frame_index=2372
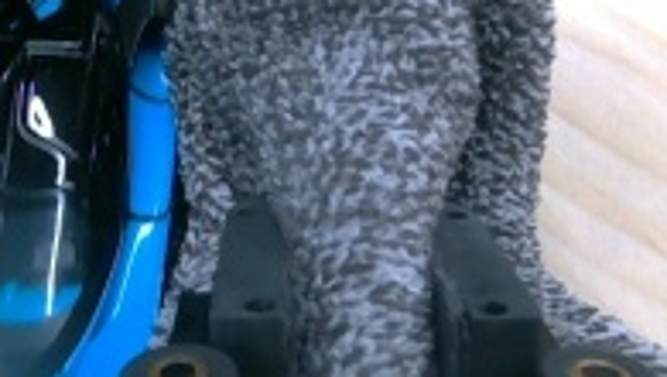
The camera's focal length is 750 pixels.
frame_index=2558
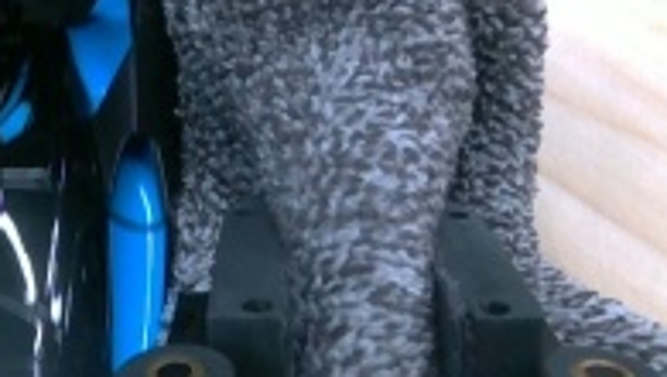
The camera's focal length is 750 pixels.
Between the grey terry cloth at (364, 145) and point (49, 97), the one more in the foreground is the grey terry cloth at (364, 145).
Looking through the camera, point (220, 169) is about 97 mm away.
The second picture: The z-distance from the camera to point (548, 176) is 145 mm.
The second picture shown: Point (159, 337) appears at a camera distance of 96 mm.
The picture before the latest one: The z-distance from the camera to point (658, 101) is 158 mm.
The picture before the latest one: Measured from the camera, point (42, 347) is 100 mm away.
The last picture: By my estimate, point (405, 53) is 78 mm from the camera.
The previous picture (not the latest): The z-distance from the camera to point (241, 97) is 87 mm.
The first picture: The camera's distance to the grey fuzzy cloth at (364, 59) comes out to 80 mm.
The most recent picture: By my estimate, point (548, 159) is 148 mm from the camera.
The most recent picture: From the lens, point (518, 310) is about 69 mm away.
